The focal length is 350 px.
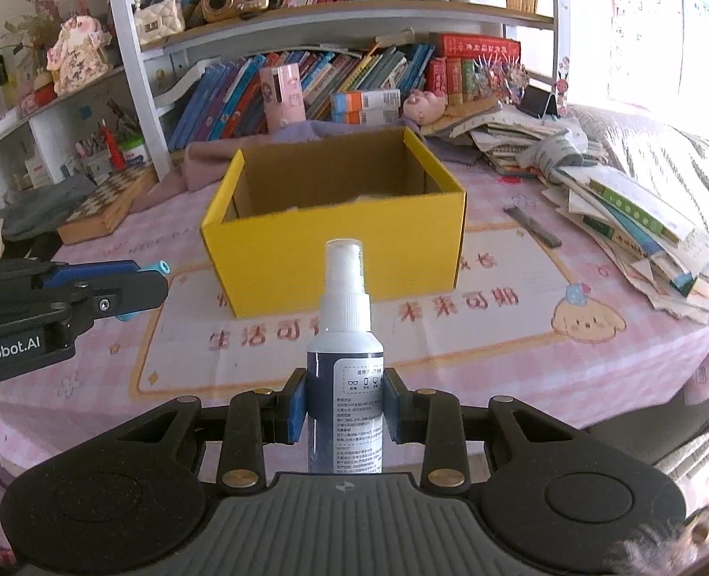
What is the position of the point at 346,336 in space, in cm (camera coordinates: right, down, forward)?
(-0.3, 1.8, 13.4)

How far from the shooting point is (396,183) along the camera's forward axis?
0.514 metres

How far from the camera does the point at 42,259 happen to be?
0.528 metres

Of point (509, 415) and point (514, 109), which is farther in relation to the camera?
point (514, 109)

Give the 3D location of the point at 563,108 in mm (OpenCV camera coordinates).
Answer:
(500, -426, 648)

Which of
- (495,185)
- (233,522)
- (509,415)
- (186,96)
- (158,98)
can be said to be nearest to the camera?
(233,522)

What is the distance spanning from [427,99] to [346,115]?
183mm

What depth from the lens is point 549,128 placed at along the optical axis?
556 mm

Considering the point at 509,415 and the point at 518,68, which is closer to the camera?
the point at 509,415

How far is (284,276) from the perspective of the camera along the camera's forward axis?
340mm

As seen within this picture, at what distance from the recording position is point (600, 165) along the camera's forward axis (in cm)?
50.5

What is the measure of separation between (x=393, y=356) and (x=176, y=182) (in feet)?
1.964

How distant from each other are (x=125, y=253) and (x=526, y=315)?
60.1 centimetres

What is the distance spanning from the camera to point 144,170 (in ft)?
2.239

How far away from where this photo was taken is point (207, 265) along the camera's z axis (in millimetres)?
453

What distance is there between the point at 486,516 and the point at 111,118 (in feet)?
4.096

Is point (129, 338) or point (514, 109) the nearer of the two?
point (129, 338)

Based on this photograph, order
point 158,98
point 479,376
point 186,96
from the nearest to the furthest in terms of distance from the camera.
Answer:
1. point 479,376
2. point 158,98
3. point 186,96

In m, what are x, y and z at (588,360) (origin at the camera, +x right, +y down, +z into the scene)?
(0.241, 0.072, 0.297)

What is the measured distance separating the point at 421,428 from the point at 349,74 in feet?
2.628

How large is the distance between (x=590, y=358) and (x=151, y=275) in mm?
381

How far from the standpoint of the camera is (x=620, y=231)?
397mm

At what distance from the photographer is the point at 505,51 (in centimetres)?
68.1
